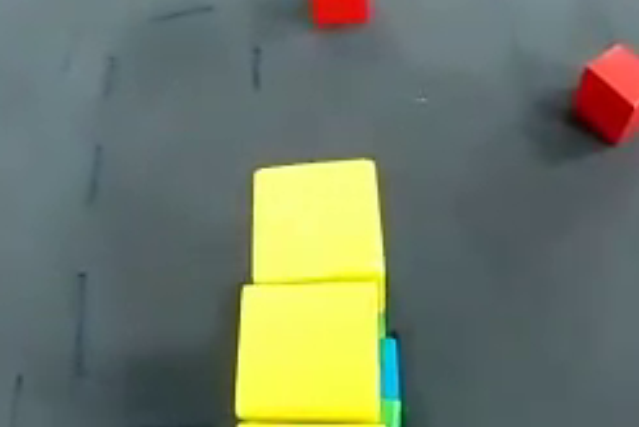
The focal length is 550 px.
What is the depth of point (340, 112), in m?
0.246
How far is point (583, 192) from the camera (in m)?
0.217
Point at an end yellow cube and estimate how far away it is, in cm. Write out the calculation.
Position in the image: (314, 210)
Endpoints: (254, 234), (381, 234)
Size in the image = 381 - 254 = 127 px
True size ≈ 3.0 cm
Distance = focal length · true size / size in the image = 550 · 3.0 / 127 = 13.0 cm
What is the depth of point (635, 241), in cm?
20.6
